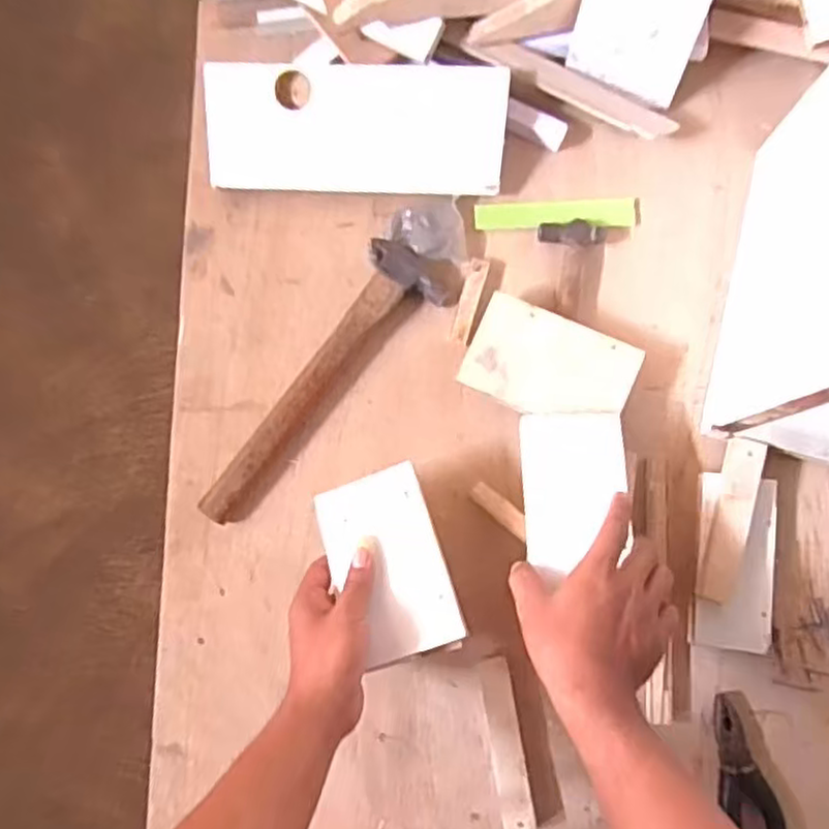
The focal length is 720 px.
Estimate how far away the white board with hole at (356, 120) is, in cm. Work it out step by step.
Endpoints: (206, 122), (505, 132)
Real size ≈ 29.2 cm
Apparent size = √((505 − 206)² + (132 − 122)²) = 299 px
Distance from the camera = focal length × real size ÷ apparent size = 720 × 29.2 ÷ 299 = 70.3 cm
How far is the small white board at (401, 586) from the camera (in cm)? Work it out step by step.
Endpoints: (356, 479), (415, 655)
Real size ≈ 15.1 cm
Apparent size = √((415 − 356)² + (655 − 479)²) = 186 px
Distance from the camera = focal length × real size ÷ apparent size = 720 × 15.1 ÷ 186 = 58.5 cm
